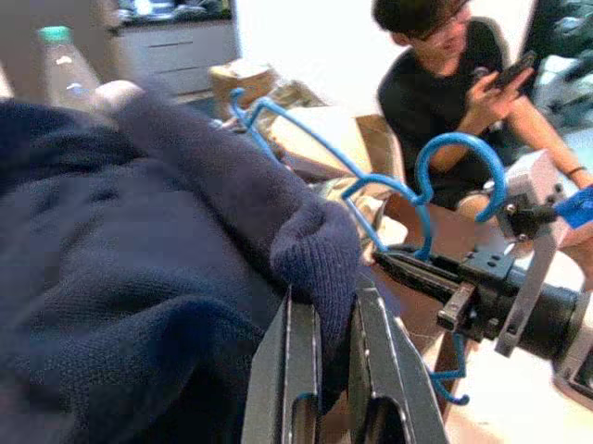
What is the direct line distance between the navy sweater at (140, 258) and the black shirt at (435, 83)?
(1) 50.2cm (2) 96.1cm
2
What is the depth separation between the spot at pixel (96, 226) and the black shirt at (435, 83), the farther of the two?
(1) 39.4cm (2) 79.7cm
2
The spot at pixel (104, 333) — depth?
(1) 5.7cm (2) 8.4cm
2
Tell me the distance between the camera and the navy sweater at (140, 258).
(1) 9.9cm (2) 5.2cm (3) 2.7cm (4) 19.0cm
1
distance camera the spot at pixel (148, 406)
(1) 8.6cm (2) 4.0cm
1
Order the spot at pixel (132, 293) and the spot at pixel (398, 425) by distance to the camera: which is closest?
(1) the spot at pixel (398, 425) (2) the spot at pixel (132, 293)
1
